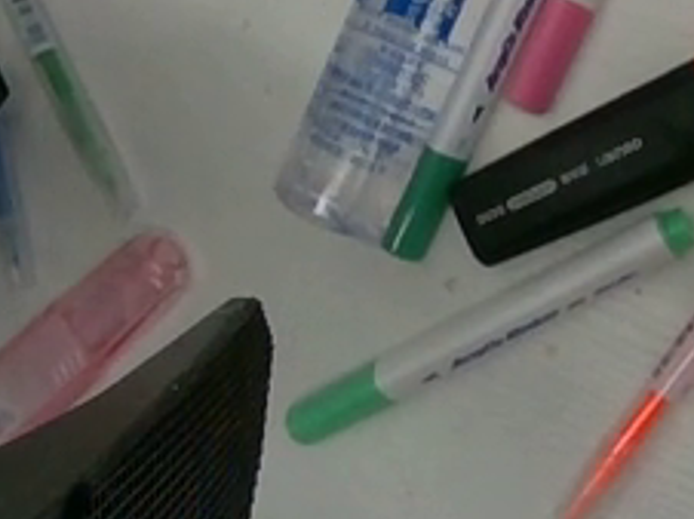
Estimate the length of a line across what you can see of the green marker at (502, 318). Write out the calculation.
Physical size ≈ 12.2 cm
Edges: (290, 428), (691, 221)
Apparent size = sqrt((691 - 290)^2 + (428 - 221)^2) = 451 px
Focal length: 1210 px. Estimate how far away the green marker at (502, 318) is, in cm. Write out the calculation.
Distance = focal length * physical size / apparent size = 1210 * 12.2 / 451 = 32.7 cm
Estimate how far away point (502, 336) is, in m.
0.310
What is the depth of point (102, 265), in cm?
34.4
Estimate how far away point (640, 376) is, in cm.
30.7
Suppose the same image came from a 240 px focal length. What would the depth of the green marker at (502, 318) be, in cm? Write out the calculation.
Distance = focal length * physical size / apparent size = 240 * 12.2 / 451 = 6.5 cm
